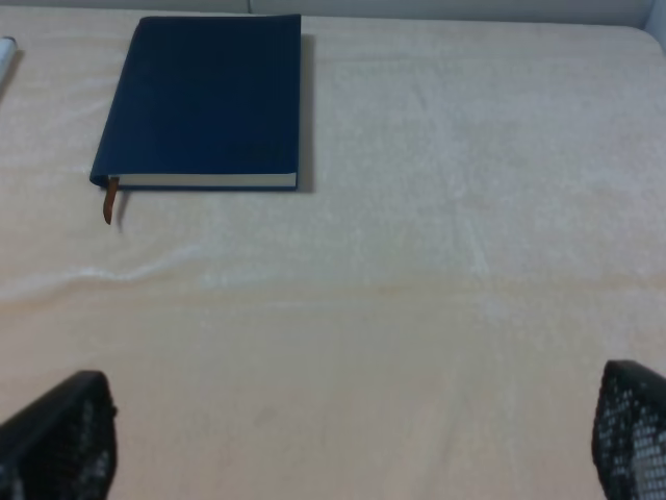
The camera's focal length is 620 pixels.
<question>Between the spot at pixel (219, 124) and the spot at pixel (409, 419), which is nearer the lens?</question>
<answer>spot at pixel (409, 419)</answer>
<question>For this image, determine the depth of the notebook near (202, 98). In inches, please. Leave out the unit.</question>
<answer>20.9</answer>
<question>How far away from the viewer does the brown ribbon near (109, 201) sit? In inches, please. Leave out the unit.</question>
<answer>18.5</answer>
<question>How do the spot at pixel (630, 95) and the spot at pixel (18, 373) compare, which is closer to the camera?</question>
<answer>spot at pixel (18, 373)</answer>
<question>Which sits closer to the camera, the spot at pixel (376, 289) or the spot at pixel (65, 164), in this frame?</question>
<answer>spot at pixel (376, 289)</answer>
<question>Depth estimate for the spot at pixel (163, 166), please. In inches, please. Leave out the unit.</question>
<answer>18.9</answer>
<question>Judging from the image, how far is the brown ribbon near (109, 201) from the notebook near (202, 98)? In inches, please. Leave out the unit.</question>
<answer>4.9</answer>
